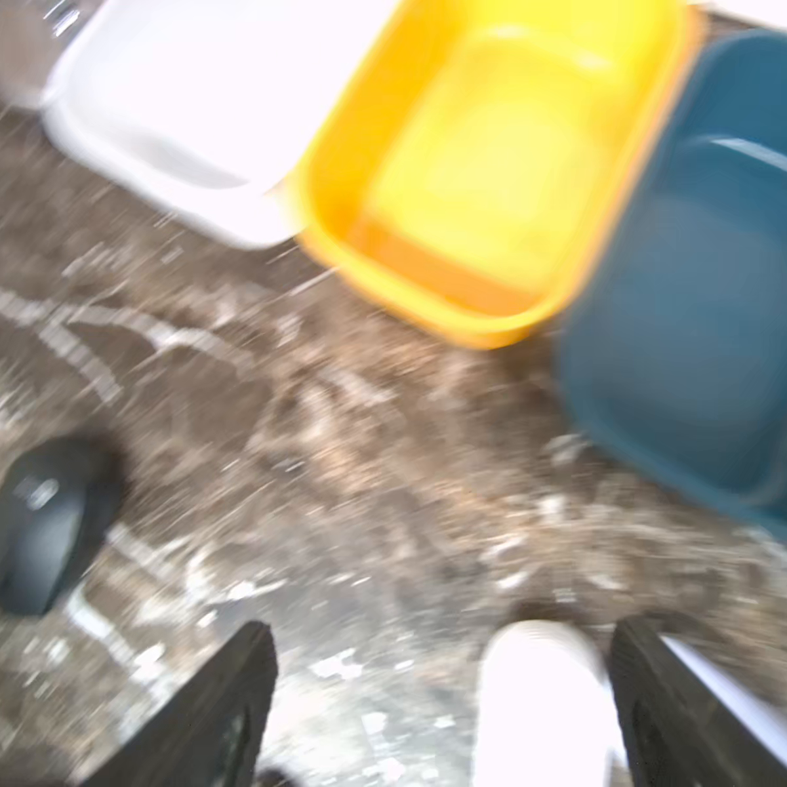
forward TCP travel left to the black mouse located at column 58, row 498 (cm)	12.6
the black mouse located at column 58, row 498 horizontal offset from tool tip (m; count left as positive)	0.210
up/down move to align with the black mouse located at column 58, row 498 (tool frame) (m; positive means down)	0.067
